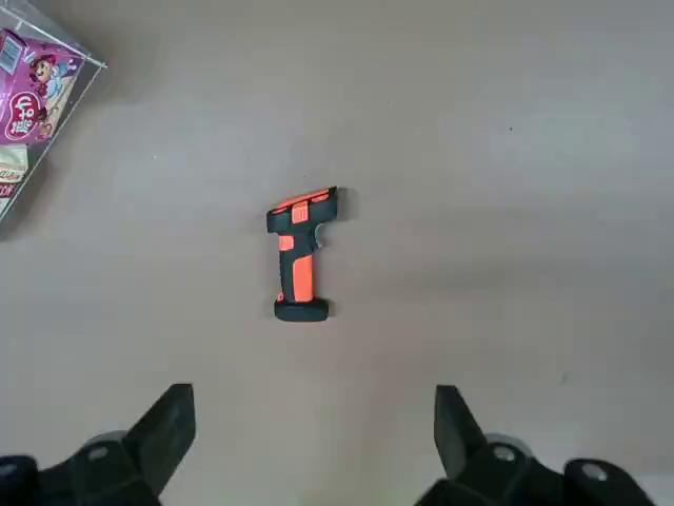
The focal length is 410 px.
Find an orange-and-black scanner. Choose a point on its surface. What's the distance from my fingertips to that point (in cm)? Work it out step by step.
Where the fingertips would meet: pixel (317, 391), depth ≈ 15.6 cm
Orange-and-black scanner: pixel (296, 218), depth ≈ 54.6 cm
Ahead = object depth - fingertip depth = 54.6 - 15.6 = 39.0 cm
Right of the fingertips ≈ -4.8 cm
Down from the fingertips ≈ -10.4 cm
Total distance = sqrt(ahead^2 + right^2 + down^2) = sqrt(39.0^2 + (-4.8)^2 + (-10.4)^2) = 40.6 cm
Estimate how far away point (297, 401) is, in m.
0.652
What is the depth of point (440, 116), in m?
0.571
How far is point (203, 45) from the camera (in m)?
0.563
